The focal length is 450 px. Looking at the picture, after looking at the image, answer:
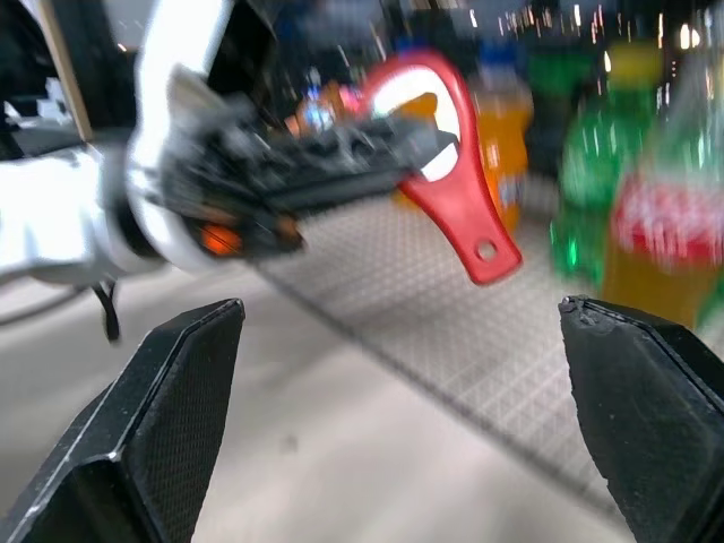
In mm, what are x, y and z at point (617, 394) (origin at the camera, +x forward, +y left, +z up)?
(77, -45, -22)

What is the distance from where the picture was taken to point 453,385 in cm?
24.2

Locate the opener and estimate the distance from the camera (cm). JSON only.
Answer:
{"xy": [447, 171], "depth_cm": 15.3}

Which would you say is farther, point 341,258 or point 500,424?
point 341,258

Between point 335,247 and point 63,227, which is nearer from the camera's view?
point 63,227

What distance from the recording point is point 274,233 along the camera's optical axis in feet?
0.525

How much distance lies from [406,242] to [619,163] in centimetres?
17.1

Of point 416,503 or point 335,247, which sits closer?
point 416,503

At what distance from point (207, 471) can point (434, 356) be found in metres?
0.198

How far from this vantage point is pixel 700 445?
5.9 cm

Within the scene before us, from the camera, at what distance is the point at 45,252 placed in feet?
0.593

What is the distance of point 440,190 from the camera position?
0.153 meters

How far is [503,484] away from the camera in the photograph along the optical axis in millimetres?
189

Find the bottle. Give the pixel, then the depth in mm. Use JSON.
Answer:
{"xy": [661, 236], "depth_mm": 215}

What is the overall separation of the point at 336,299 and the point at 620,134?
21.4 centimetres

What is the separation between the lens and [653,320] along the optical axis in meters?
0.077

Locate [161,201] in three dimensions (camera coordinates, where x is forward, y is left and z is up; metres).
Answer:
(0.154, 0.068, 0.024)

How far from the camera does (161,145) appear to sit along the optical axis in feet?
0.510

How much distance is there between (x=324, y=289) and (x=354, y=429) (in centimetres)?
13.1
